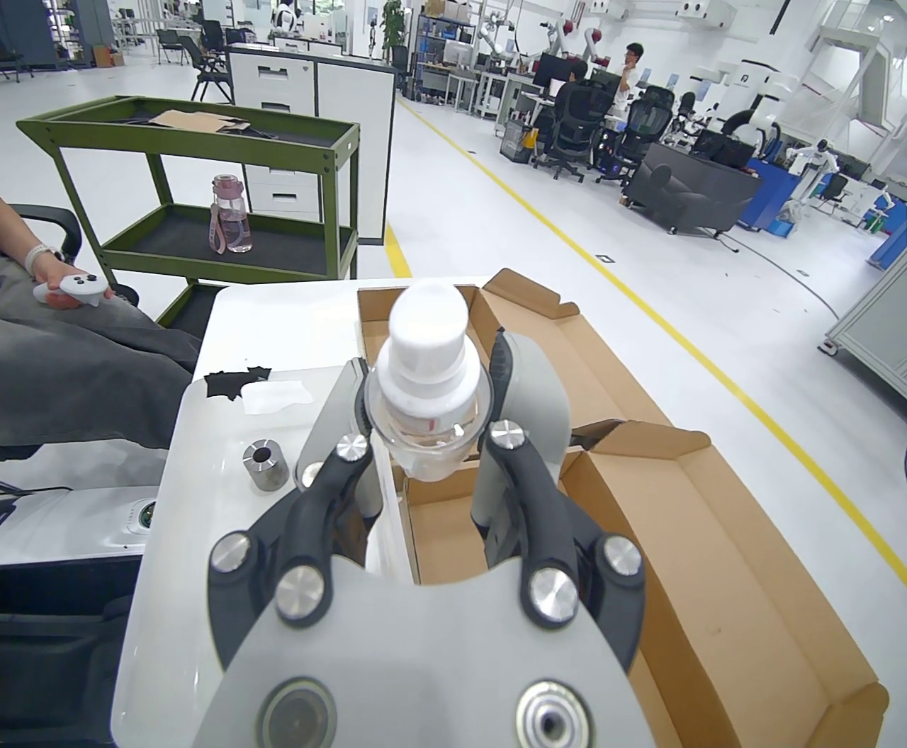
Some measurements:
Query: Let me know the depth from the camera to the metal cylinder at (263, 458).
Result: 0.369 m
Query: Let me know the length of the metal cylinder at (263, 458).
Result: 0.060 m
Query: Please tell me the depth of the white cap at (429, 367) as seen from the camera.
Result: 0.081 m
